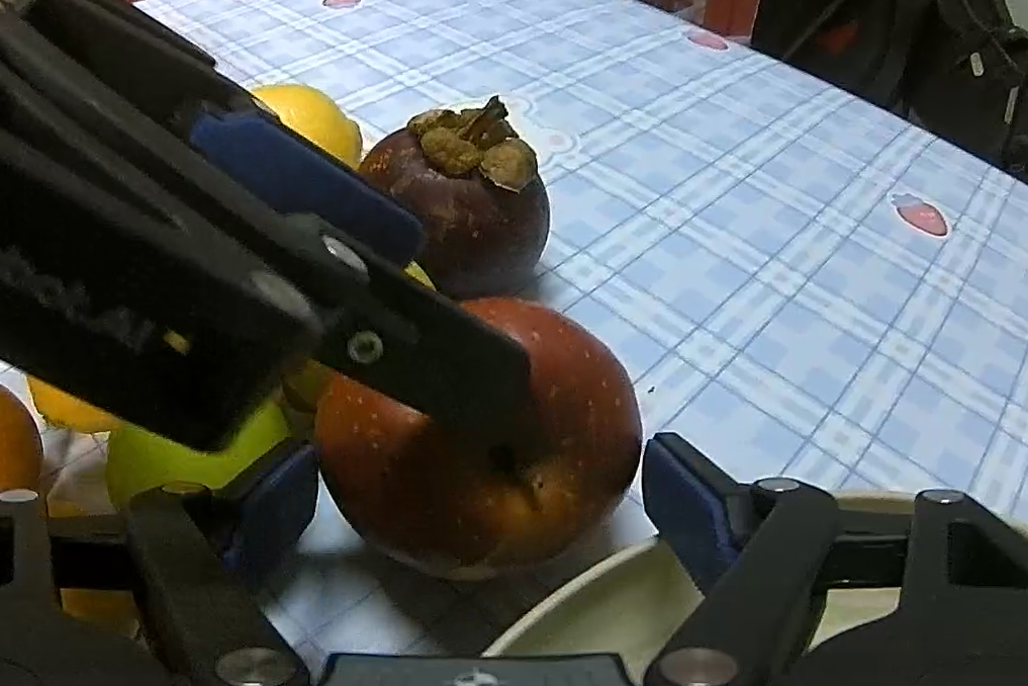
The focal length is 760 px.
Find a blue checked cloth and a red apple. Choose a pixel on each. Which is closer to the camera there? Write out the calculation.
Blue checked cloth: pixel (736, 211), depth ≈ 27.8 cm
Red apple: pixel (456, 504), depth ≈ 12.2 cm
Comparison: 12.2 < 27.8
Closer to the camera: red apple
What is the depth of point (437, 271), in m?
0.209
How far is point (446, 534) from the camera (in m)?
0.122
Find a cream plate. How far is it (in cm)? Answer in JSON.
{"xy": [624, 608], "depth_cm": 13.3}
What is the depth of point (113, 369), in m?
0.068
